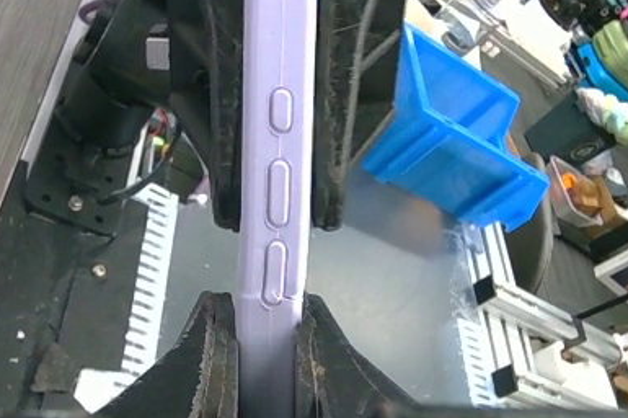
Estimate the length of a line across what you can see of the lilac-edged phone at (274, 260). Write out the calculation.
Actual size ~ 1.2 cm
Edge pixels: (240, 259), (305, 261)
Size in pixels = sqrt((305 - 240)**2 + (261 - 259)**2) = 65 px
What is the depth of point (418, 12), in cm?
80.5
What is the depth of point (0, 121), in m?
0.475
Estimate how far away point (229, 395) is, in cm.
9.9
